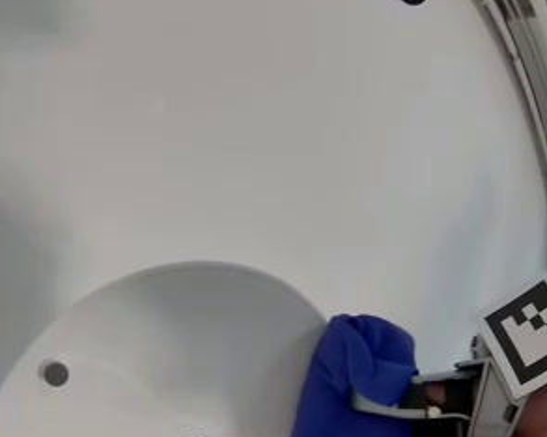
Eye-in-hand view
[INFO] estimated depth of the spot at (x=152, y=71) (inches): 16.9
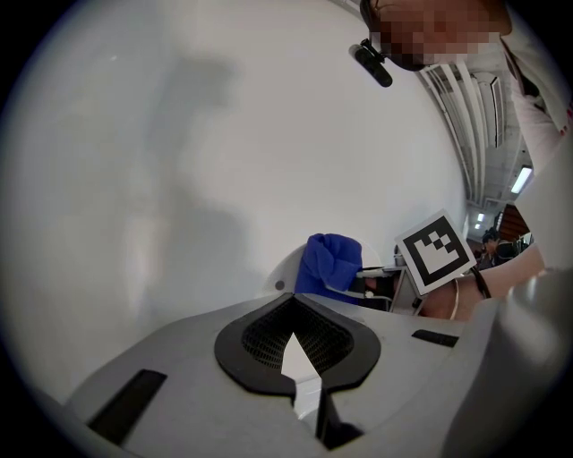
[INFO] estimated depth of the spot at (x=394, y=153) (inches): 24.8
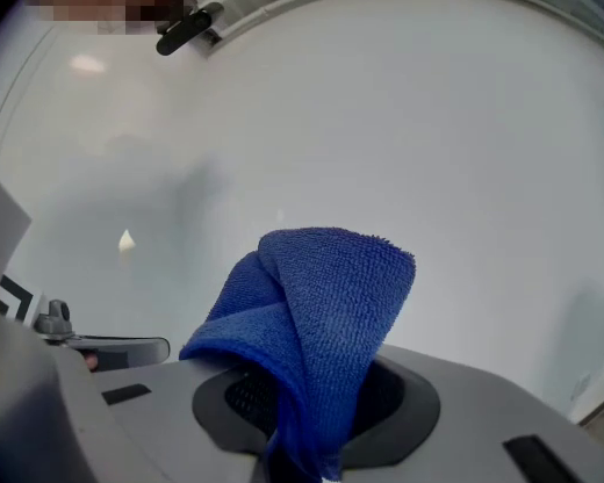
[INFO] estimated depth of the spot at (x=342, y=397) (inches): 2.5
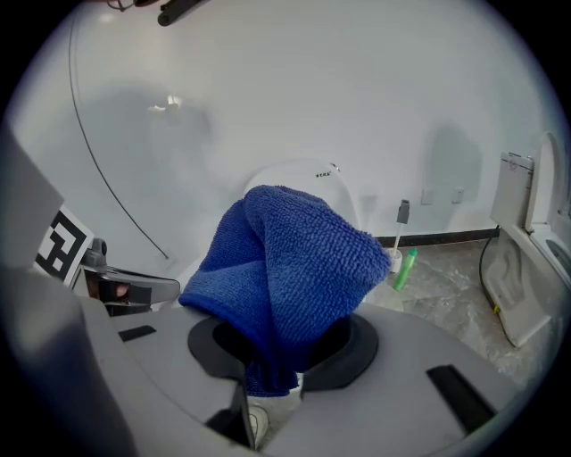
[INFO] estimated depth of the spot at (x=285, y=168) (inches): 18.0
